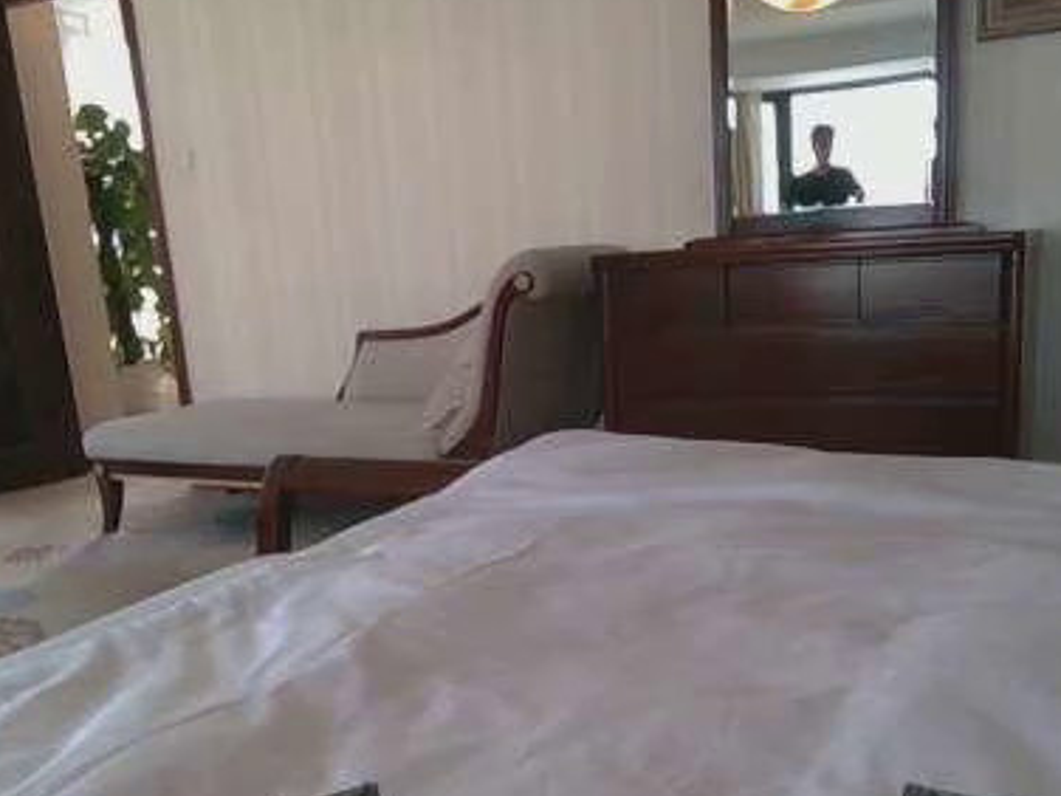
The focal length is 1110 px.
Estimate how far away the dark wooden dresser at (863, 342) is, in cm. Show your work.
True span ≈ 111.6 cm
Edge pixels: (608, 342), (1022, 342)
Span in pixels = 1022 - 608 = 414 px
Distance = focal length · true span / span in pixels = 1110 · 111.6 / 414 = 299.2 cm
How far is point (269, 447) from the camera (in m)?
3.54
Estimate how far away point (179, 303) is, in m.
4.52
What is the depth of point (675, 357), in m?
3.11
